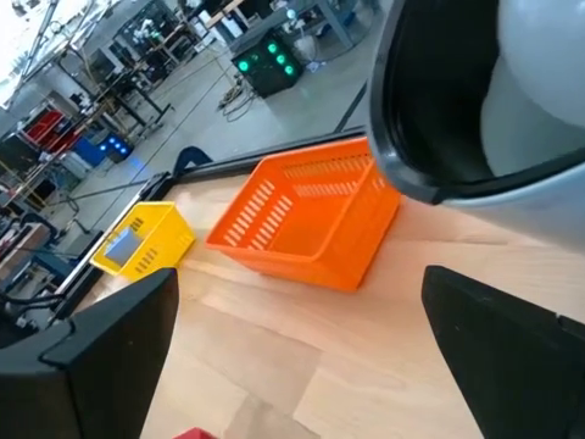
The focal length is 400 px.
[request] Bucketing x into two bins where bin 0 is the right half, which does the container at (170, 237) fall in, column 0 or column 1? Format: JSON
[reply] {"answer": "column 1"}
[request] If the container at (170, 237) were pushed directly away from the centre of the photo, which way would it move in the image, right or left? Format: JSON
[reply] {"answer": "left"}
